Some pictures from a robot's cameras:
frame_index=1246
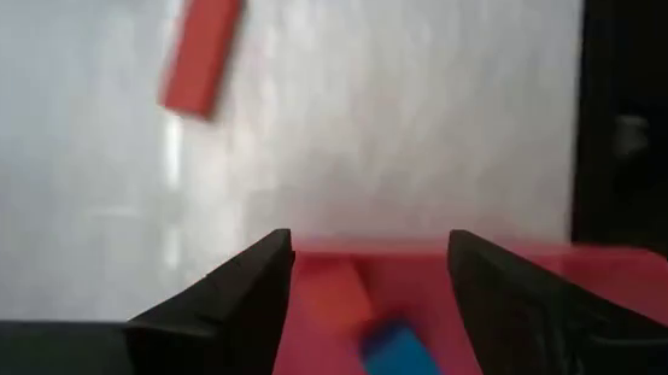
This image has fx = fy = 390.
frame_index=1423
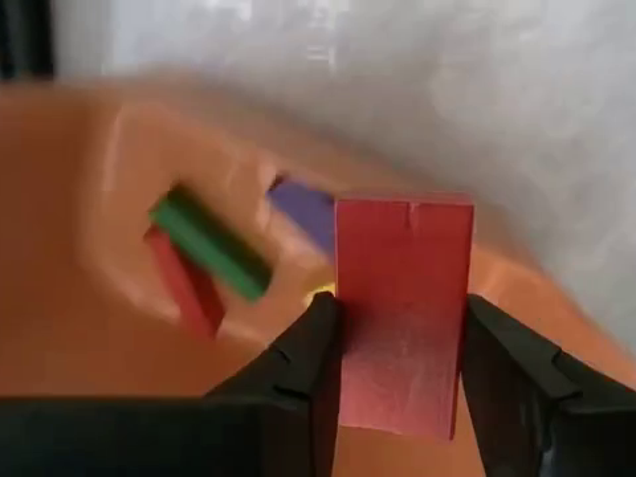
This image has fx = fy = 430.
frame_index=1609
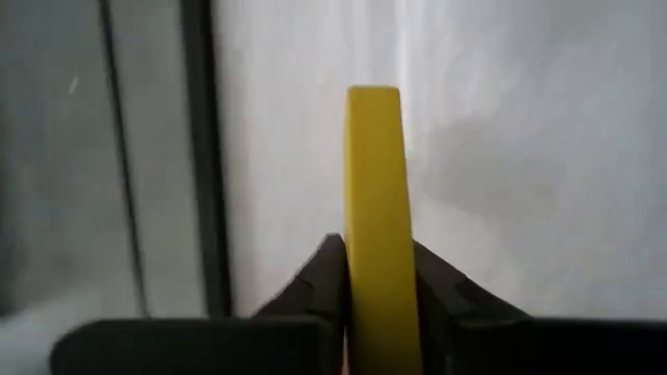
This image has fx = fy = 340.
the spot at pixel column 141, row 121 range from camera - 122.5 centimetres.
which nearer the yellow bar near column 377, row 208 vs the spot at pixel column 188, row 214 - The yellow bar near column 377, row 208.
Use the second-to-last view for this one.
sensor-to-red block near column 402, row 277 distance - 9.3 centimetres.
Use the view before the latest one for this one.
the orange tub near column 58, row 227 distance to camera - 23.7 centimetres.
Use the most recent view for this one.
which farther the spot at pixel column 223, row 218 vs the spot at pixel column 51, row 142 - The spot at pixel column 51, row 142.
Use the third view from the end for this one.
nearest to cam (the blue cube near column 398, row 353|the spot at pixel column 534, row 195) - The blue cube near column 398, row 353.
